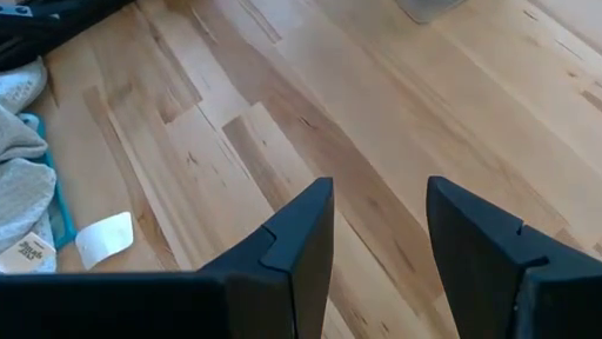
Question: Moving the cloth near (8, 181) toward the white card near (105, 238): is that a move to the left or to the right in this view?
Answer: Right

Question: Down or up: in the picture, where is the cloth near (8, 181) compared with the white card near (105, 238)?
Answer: Up

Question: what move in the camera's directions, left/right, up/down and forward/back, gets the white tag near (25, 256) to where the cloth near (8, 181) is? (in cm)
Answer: 3.1 centimeters left; 5.6 centimeters up; 1.9 centimeters forward

